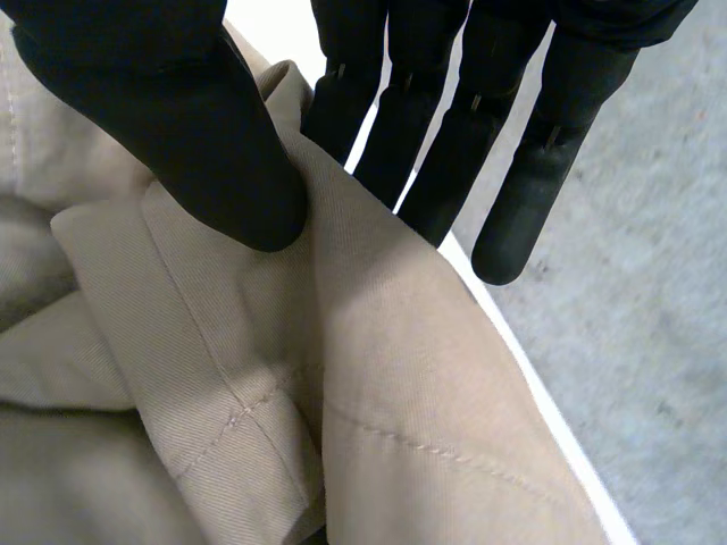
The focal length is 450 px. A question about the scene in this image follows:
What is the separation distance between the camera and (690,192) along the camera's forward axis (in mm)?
469

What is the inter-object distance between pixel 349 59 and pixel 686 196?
48.5cm

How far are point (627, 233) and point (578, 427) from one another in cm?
24.3

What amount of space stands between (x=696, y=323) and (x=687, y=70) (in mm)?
265

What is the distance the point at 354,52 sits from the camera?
134 mm

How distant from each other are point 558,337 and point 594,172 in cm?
20.3

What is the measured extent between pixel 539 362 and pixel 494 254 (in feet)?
1.627

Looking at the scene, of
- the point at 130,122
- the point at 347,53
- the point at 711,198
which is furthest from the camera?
the point at 711,198

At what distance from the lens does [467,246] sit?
1.990 feet

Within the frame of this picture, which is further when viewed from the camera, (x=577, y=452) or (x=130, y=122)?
(x=577, y=452)

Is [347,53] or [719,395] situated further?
[719,395]

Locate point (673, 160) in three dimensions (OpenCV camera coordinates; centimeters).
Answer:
(33.5, -11.6, 47.4)

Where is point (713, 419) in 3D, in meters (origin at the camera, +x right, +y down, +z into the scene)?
(0.379, 0.161, 0.474)

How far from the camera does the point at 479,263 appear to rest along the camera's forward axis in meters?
0.132

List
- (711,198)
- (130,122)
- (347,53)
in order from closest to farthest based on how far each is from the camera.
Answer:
1. (130,122)
2. (347,53)
3. (711,198)

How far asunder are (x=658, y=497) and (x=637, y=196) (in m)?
0.344

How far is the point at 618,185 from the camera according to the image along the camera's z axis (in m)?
0.503

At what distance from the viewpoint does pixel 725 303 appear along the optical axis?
1.512ft

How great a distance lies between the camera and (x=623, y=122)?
496 mm

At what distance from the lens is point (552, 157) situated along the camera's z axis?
121 millimetres

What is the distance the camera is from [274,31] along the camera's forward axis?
1.876 feet

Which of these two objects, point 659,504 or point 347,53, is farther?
point 659,504

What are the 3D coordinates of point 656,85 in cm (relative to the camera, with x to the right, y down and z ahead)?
(31.9, -19.7, 47.6)
